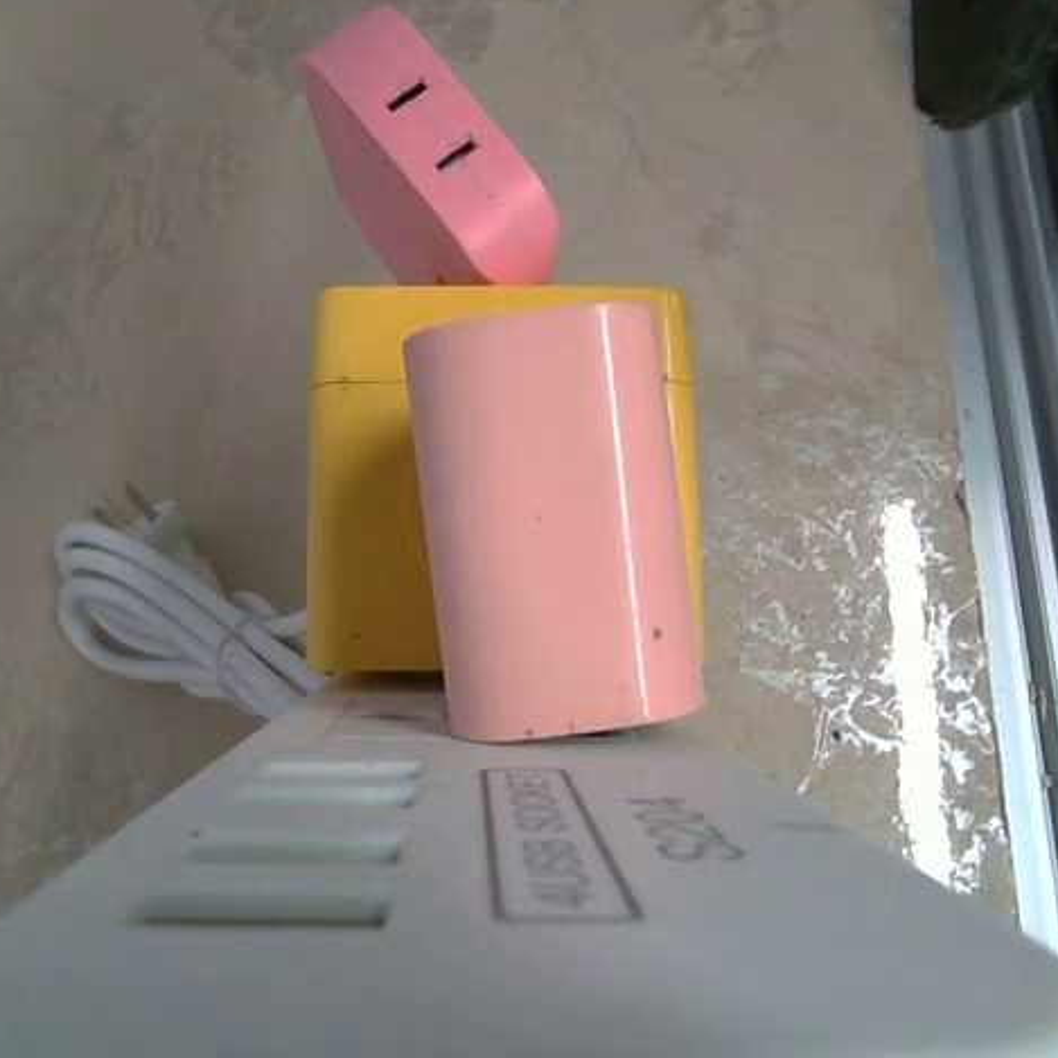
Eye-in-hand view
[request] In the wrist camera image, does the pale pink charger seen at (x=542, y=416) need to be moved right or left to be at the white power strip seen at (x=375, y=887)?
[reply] left
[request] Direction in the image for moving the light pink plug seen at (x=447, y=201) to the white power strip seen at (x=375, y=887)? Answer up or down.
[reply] down
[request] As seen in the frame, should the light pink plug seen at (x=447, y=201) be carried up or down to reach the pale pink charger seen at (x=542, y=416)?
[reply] down
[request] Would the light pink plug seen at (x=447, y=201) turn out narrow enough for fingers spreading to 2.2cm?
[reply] no
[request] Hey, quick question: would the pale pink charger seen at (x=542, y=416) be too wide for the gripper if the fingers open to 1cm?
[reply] yes
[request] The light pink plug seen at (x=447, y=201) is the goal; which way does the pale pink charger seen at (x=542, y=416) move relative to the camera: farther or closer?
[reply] farther
